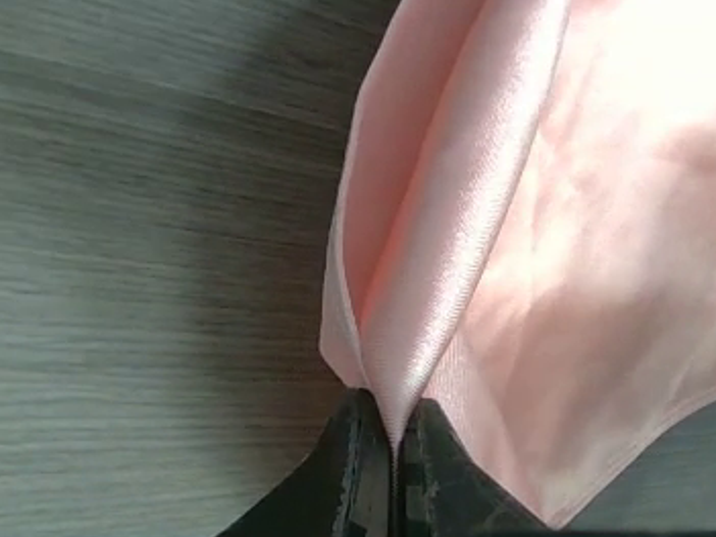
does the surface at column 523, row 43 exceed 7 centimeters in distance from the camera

Yes

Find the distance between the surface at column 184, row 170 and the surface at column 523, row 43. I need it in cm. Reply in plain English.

A string stretched from the surface at column 184, row 170 to the surface at column 523, row 43 would measure 8 centimeters.

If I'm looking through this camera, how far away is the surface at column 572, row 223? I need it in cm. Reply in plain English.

In this image, the depth of the surface at column 572, row 223 is roughly 25 centimeters.

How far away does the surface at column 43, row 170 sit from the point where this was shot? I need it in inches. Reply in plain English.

In camera coordinates, the surface at column 43, row 170 has a depth of 7 inches.

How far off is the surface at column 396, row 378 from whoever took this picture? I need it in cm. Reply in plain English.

The surface at column 396, row 378 is at a depth of 14 centimeters.

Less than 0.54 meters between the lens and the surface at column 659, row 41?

Yes

